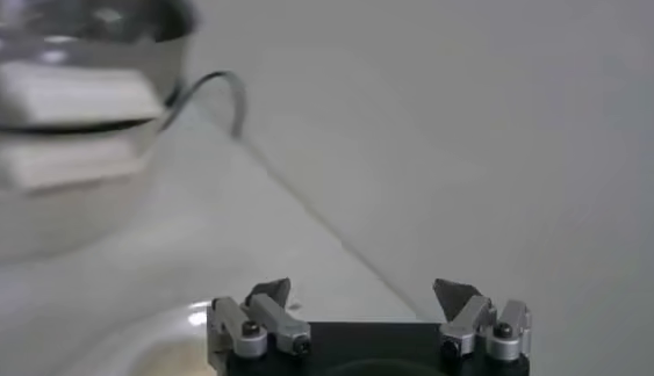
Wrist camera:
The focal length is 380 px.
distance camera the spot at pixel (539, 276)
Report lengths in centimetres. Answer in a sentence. In this image, the depth of the spot at pixel (539, 276) is roughly 40.8 centimetres.
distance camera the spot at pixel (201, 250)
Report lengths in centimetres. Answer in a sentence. In this image, the depth of the spot at pixel (201, 250) is roughly 37.4 centimetres.
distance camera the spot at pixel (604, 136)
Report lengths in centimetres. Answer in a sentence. In this image, the depth of the spot at pixel (604, 136) is roughly 34.1 centimetres.
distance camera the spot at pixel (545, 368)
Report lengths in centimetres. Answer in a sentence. In this image, the depth of the spot at pixel (545, 368) is roughly 41.5 centimetres.
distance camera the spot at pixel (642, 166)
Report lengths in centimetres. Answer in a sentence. In this image, the depth of the spot at pixel (642, 166) is roughly 32.4 centimetres.
